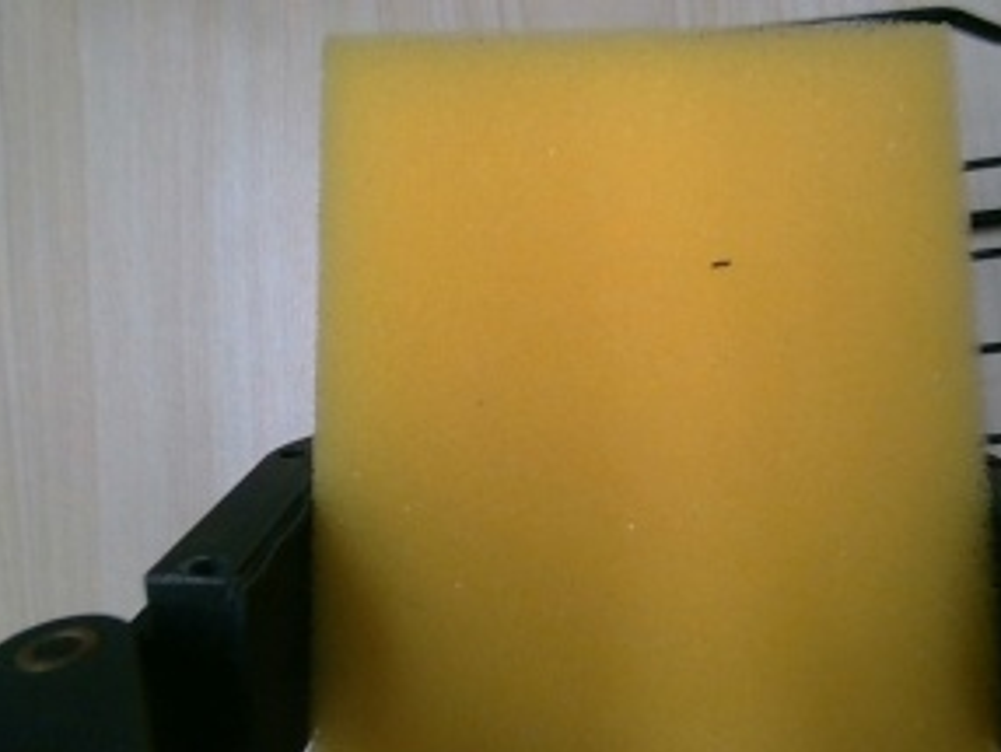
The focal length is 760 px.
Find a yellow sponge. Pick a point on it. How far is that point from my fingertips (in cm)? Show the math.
Where the fingertips would meet: pixel (612, 463), depth ≈ 11.2 cm
Yellow sponge: pixel (652, 582), depth ≈ 6.7 cm
Ahead = object depth - fingertip depth = 6.7 - 11.2 = -4.5 cm
Right of the fingertips ≈ 0.0 cm
Down from the fingertips ≈ 0.8 cm
Total distance = sqrt(ahead^2 + right^2 + down^2) = sqrt((-4.5)^2 + 0.0^2 + 0.8^2) = 4.6 cm
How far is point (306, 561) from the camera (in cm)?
6.8
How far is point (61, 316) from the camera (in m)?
0.197
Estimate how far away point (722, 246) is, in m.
0.068
